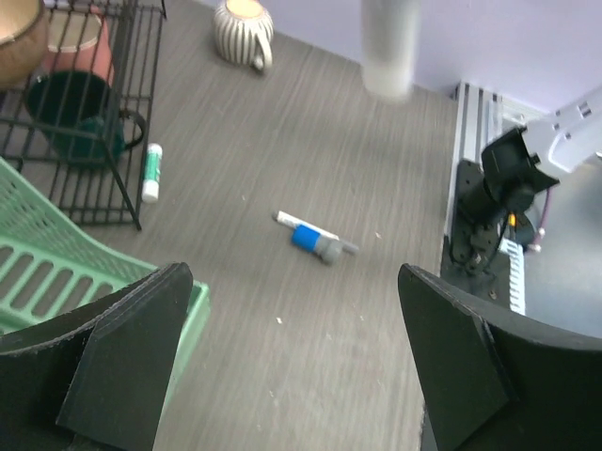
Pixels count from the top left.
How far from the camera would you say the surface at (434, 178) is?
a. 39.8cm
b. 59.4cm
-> b.
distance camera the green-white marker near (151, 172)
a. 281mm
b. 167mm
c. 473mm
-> c.
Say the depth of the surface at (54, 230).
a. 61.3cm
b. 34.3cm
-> b.
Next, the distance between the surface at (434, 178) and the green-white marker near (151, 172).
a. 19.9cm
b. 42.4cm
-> b.
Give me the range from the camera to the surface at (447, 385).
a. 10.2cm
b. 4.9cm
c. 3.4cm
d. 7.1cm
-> a.
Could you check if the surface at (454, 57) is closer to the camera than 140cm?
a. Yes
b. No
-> a.
